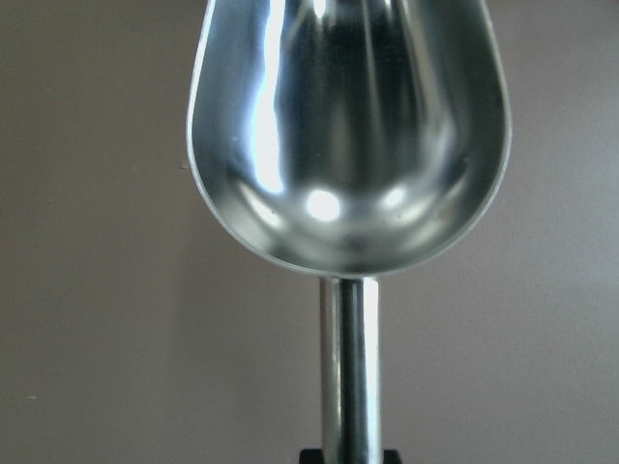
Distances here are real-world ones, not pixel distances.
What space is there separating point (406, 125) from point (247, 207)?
0.189 feet

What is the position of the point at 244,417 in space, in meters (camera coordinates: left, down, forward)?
(0.050, 0.141, 0.337)

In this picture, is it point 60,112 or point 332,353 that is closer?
point 332,353

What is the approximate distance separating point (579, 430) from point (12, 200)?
0.470 m

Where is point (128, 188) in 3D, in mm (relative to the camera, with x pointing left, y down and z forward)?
(131, -31, 321)

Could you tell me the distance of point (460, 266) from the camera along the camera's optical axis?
0.347 m

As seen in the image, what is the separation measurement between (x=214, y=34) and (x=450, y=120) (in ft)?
0.262

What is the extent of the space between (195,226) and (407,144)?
21.9 cm

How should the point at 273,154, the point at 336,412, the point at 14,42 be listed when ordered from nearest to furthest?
the point at 336,412 → the point at 273,154 → the point at 14,42

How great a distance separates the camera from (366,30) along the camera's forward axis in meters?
0.144

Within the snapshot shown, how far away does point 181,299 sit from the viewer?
0.328 m

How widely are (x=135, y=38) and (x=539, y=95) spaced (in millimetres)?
305

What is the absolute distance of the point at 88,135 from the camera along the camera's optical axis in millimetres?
317

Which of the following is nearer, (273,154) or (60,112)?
(273,154)

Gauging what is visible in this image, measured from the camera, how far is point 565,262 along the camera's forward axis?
1.166 feet

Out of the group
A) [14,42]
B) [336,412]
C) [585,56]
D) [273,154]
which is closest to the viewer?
[336,412]

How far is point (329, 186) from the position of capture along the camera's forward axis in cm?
13.8

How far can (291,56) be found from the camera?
143 millimetres

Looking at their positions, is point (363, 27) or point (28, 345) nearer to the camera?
point (363, 27)

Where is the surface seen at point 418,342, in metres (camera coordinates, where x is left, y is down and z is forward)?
(-0.083, 0.087, 0.347)

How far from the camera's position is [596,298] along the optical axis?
0.360 meters

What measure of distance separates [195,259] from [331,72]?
0.717 feet

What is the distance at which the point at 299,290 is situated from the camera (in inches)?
13.24
